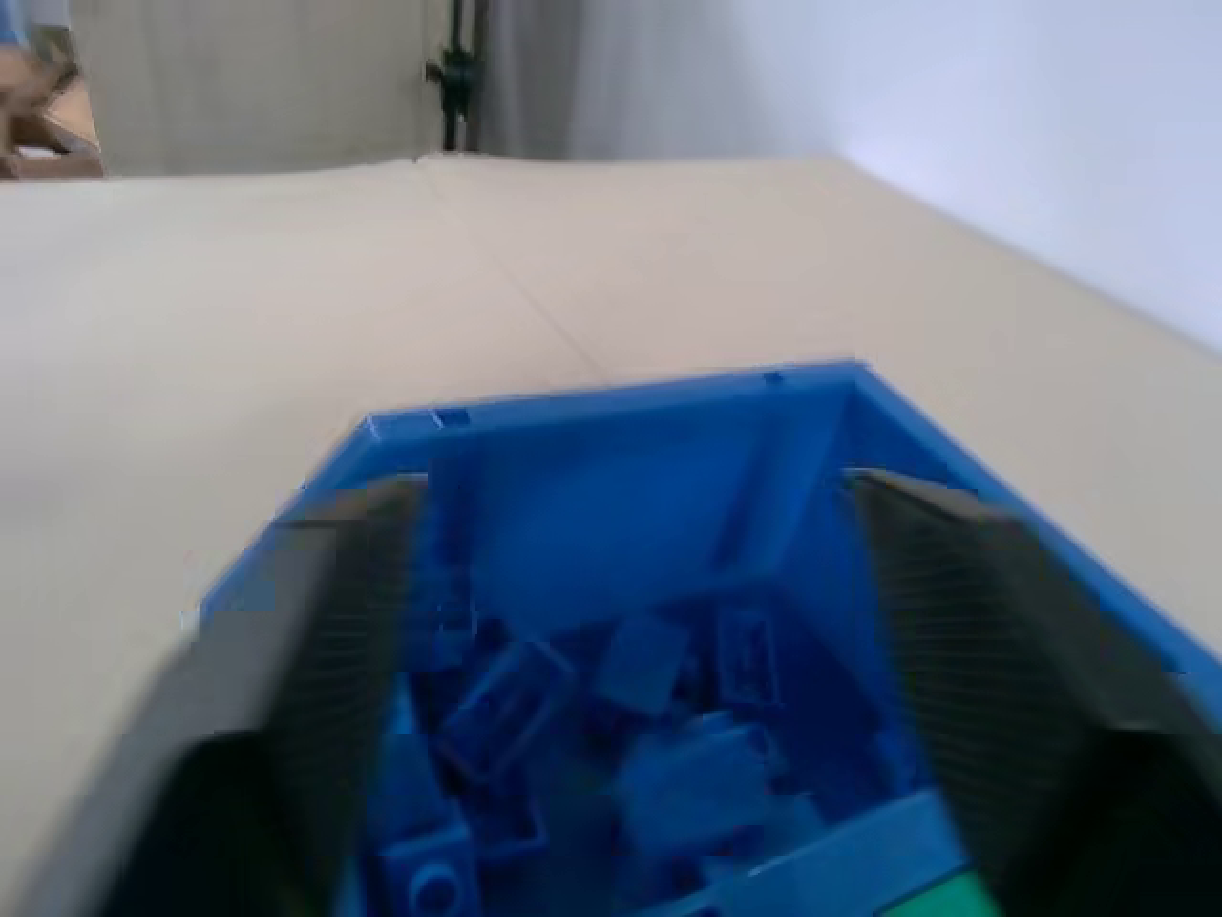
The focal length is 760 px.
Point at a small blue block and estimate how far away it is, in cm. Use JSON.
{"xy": [642, 660], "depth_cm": 20.0}
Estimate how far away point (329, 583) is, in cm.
6.8
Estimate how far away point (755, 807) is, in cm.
17.0
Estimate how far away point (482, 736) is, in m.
0.172
